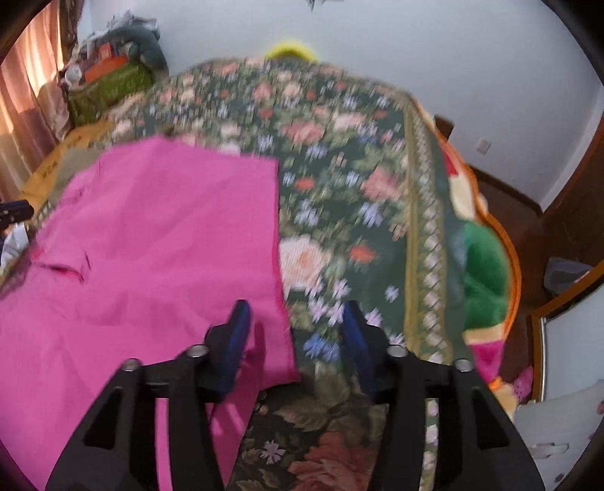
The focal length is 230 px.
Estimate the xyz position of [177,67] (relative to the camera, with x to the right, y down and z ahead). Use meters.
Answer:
(-0.796, -1.238, 1.050)

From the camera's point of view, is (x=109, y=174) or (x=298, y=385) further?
(x=109, y=174)

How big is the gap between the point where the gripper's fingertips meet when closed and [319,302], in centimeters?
4.3

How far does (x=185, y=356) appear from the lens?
0.074m

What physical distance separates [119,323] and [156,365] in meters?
0.101

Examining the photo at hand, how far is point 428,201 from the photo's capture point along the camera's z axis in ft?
0.741

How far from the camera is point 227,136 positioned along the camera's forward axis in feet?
0.969

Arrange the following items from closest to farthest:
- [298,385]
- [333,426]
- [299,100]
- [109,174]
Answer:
[333,426] → [298,385] → [109,174] → [299,100]

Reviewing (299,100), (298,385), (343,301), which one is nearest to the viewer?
(298,385)

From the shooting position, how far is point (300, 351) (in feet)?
0.492

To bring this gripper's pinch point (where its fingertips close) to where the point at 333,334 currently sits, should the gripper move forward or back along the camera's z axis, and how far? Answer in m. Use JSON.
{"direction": "forward", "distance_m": 0.024}

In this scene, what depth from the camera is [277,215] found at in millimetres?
233

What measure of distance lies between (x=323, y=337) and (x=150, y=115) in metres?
0.603

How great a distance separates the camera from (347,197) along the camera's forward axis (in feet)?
0.812

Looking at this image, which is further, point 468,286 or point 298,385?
point 468,286

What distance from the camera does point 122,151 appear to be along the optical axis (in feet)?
0.739

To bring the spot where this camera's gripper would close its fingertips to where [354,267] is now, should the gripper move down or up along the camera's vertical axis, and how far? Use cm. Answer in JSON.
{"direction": "up", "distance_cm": 2.3}

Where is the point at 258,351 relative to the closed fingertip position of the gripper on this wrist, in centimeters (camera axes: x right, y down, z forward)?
(-2.4, 2.5, 0.3)

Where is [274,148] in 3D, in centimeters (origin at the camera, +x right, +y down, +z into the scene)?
(-3.0, -14.4, 30.6)

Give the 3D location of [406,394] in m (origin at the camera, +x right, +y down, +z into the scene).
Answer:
(0.034, 0.044, 0.056)

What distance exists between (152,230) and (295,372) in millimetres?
172

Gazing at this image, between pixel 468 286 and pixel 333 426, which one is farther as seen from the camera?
pixel 468 286

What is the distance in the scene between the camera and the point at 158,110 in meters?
0.428

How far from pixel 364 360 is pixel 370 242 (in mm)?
128

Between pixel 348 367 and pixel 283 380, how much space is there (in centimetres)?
4.3

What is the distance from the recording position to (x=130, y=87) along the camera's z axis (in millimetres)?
929

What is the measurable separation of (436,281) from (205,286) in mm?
185
